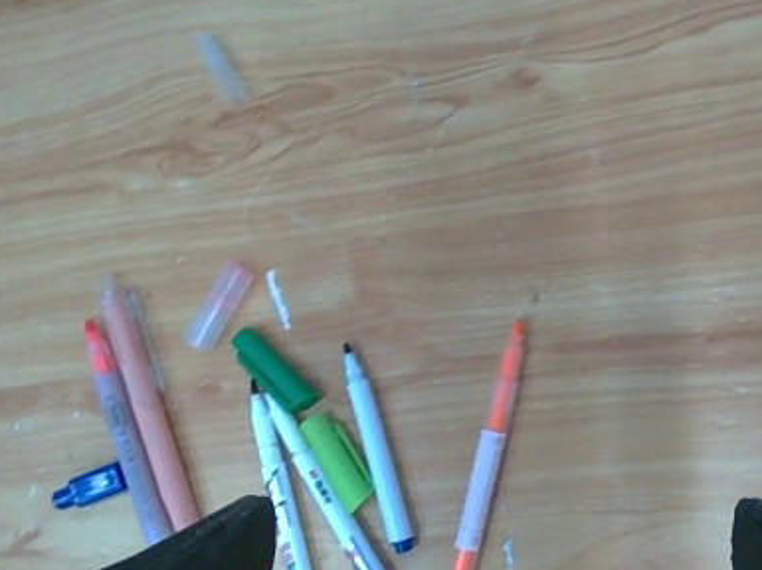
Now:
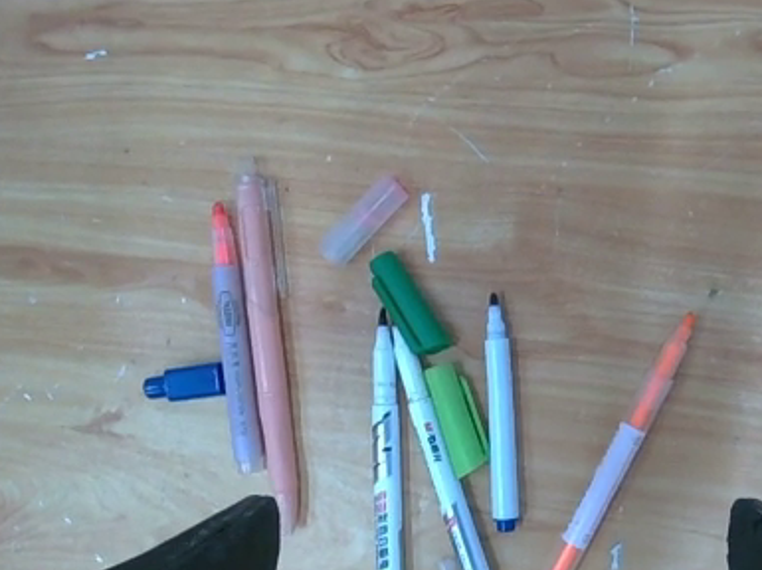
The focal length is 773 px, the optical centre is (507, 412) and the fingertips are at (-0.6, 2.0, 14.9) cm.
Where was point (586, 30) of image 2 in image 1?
[376, 102]
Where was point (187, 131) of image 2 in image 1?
[50, 265]
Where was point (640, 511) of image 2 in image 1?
[520, 505]
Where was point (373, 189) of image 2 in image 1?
[220, 277]
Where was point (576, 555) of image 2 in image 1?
[472, 558]
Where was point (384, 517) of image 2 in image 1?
[293, 565]
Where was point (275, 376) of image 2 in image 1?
[169, 461]
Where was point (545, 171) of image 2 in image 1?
[367, 227]
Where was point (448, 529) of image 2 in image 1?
[352, 562]
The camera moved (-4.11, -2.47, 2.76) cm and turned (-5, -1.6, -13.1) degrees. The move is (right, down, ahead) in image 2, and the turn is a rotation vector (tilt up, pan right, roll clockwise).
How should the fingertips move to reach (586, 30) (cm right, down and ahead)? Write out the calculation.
Match in image 1: (376, 102)
Lens distortion: small
With the camera's turn undone = (376, 102) rotated by (5, 1.6, 13.1) degrees = (477, 2)
Disparity in x = 477 - 586 = -109 px
Pixels from centre = 477 - 507 = -30 px
Depth = (focal length × move right - pixels from centre × move ahead) / disparity = (773 × (-4.11) - (-30) × 2.76) / (-109) = (-3177.03 - (-82.8)) / (-109) = -3094.23 / (-109) = 28.4 cm
Right of the camera ≈ 3.0 cm
Down from the camera ≈ -14.2 cm
Offset = (right, down, depth) - fingertips = (3.0, -14.2, 28.4) - (-0.6, 2.0, 14.9) = (3.6, -16.2, 13.5) cm
Is that point where the fingertips would close? no
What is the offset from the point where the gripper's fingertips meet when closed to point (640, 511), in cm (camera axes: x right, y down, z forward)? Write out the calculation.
Match in image 1: (520, 505)
Lens distortion: small
With the camera's turn undone = (520, 505) rotated by (5, 1.6, 13.1) degrees = (528, 441)
Disparity in x = 528 - 640 = -112 px
Pixels from centre = 528 - 507 = 21 px
Depth = (focal length × move right - pixels from centre × move ahead) / disparity = (773 × (-4.11) - 21 × 2.76) / (-112) = (-3177.03 - 57.96) / (-112) = -3234.99 / (-112) = 28.9 cm
Right of the camera = (x - centre x) × depth / focal length = (640 - 507) × 28.9 / 773 = 5.0 cm
Down from the camera = (y - centre y) × depth / focal length = (511 - 412) × 28.9 / 773 = 3.7 cm
Offset = (right, down, depth) - fingertips = (5.0, 3.7, 28.9) - (-0.6, 2.0, 14.9) = (5.6, 1.7, 14.0) cm
Is that point where the fingertips would close? no
